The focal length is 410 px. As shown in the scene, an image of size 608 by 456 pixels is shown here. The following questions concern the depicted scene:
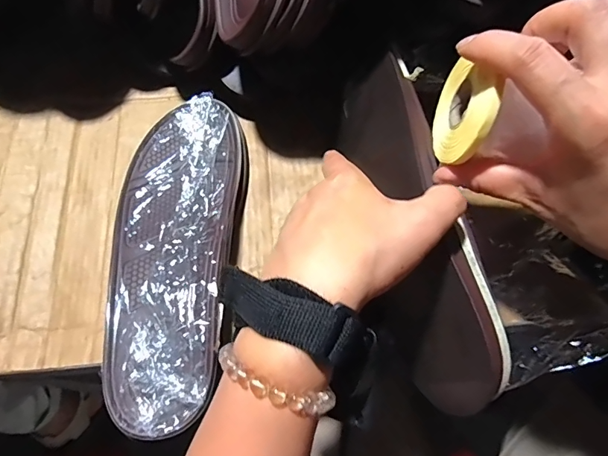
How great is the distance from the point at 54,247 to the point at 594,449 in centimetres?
52.5

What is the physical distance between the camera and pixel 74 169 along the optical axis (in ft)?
1.22

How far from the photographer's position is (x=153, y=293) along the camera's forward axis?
295 mm

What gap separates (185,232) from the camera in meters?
0.32

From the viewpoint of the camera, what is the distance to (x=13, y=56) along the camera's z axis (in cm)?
39.7

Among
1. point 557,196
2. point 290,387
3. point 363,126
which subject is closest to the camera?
point 290,387

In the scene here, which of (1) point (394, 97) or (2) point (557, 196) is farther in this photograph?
(1) point (394, 97)

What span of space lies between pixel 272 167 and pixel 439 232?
0.19 metres

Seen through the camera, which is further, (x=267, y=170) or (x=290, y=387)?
(x=267, y=170)

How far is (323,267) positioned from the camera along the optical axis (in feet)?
0.63

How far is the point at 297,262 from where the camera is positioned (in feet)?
0.65

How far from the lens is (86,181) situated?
0.37 meters

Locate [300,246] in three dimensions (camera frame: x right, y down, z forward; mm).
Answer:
(-2, 9, 205)

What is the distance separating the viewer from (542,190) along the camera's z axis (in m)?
0.22

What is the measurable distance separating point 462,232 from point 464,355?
0.07 metres

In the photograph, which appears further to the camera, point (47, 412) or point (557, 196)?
point (47, 412)

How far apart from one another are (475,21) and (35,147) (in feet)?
1.28

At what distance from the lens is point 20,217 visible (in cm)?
34.4

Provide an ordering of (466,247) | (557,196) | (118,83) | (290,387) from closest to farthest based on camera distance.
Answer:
1. (290,387)
2. (557,196)
3. (466,247)
4. (118,83)

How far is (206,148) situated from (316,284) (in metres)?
0.22

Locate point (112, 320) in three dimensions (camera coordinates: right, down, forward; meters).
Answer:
(-0.136, 0.066, 0.289)

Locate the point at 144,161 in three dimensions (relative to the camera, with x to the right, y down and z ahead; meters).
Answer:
(-0.141, -0.059, 0.359)

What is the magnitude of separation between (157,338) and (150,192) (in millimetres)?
129
